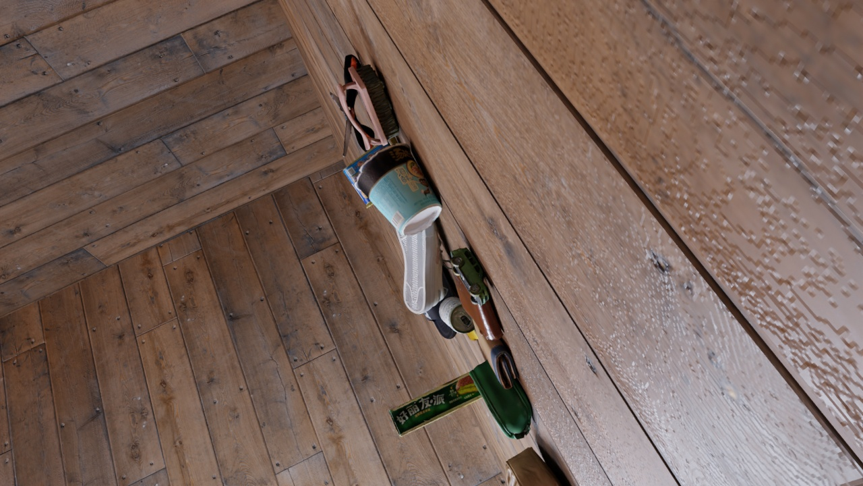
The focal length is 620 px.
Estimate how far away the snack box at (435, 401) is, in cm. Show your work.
Opposite edges: (394, 425), (475, 384)
Physical size ≈ 19.6 cm
Size in pixels = sqrt((475 - 394)^2 + (425 - 384)^2) = 91 px
Depth = focal length * physical size / size in pixels = 620 * 19.6 / 91 = 133.5 cm
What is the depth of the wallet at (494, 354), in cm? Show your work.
Opposite edges: (483, 327), (511, 388)
Physical size ≈ 11.4 cm
Size in pixels = sqrt((511 - 483)^2 + (388 - 327)^2) = 67 px
Depth = focal length * physical size / size in pixels = 620 * 11.4 / 67 = 105.5 cm
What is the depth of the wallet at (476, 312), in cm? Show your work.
Opposite edges: (453, 268), (497, 341)
Physical size ≈ 13.5 cm
Size in pixels = sqrt((497 - 453)^2 + (341 - 268)^2) = 85 px
Depth = focal length * physical size / size in pixels = 620 * 13.5 / 85 = 98.5 cm
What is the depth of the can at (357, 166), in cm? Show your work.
Opposite edges: (384, 144), (366, 206)
Physical size ≈ 11.6 cm
Size in pixels = sqrt((384 - 366)^2 + (206 - 144)^2) = 65 px
Depth = focal length * physical size / size in pixels = 620 * 11.6 / 65 = 110.6 cm
